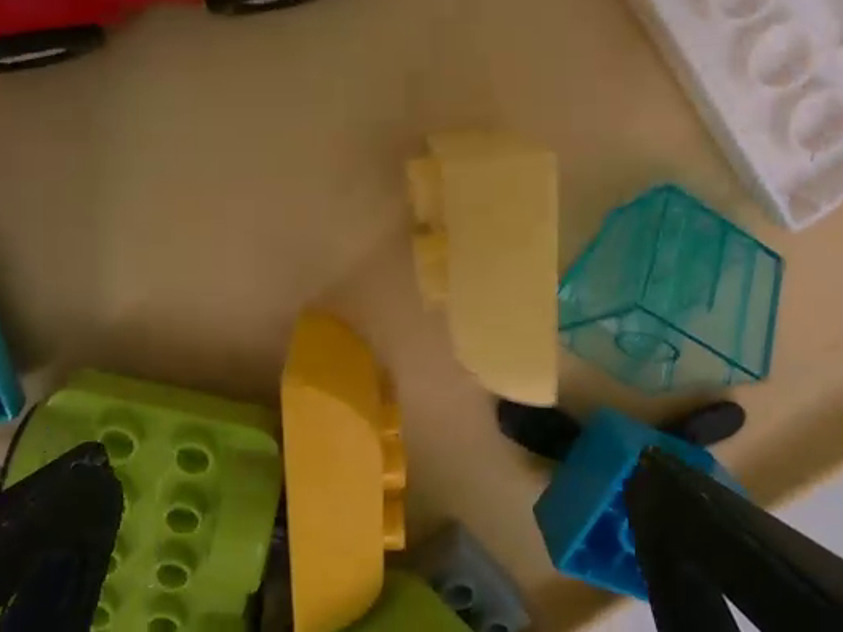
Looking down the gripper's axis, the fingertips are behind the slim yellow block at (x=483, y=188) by 0.03 metres.
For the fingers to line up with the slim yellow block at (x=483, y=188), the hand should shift 0.02 metres right.
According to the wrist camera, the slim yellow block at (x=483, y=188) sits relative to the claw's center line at 0.04 metres up.
